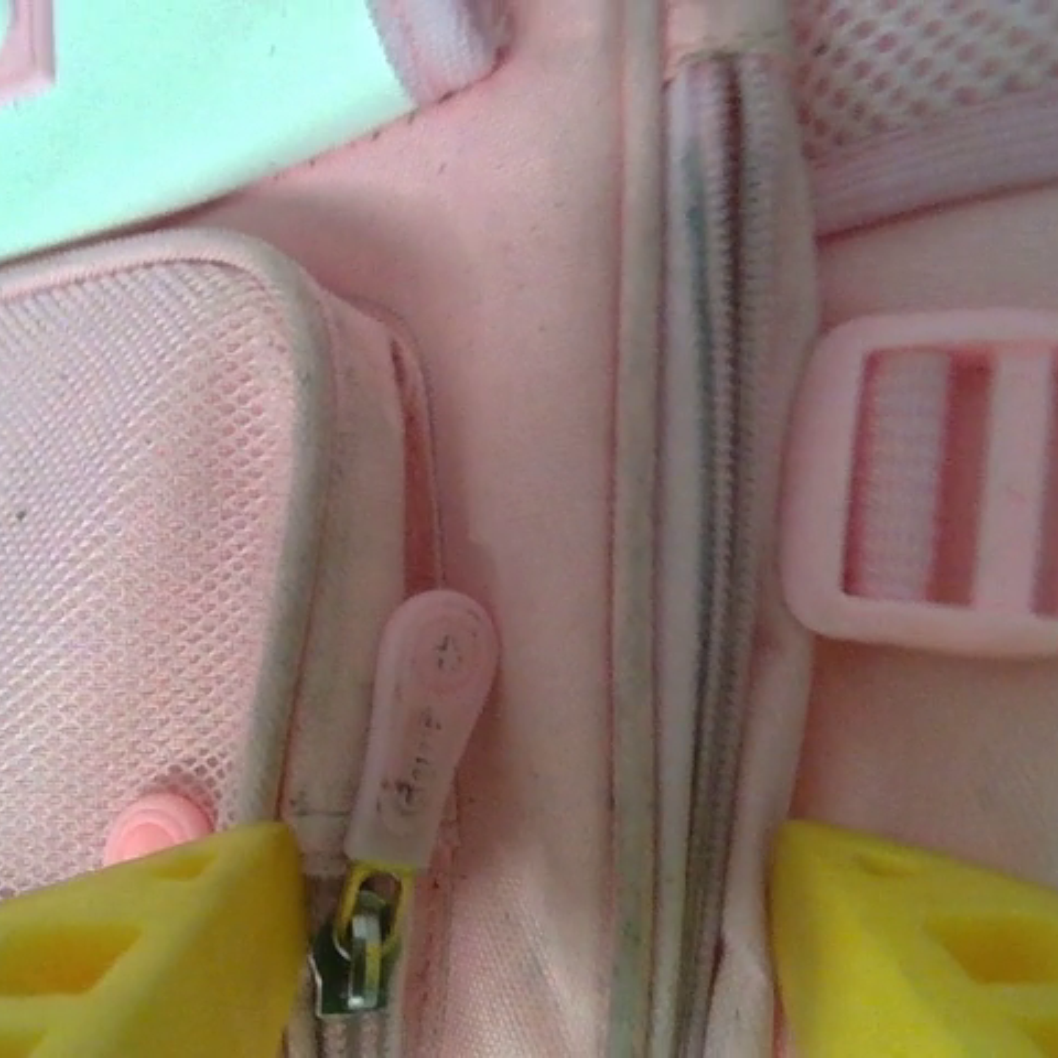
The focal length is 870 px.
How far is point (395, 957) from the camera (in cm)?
8.9
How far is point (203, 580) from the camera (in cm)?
10.5
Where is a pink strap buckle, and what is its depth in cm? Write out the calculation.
Position in the image: (990, 508)
Opposite edges: (1007, 311), (1007, 655)
Apparent span = 655 - 311 = 344 px
Real span ≈ 3.4 cm
Depth = focal length × real span / apparent span = 870 × 3.4 / 344 = 8.6 cm
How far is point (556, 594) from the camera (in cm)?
9.5
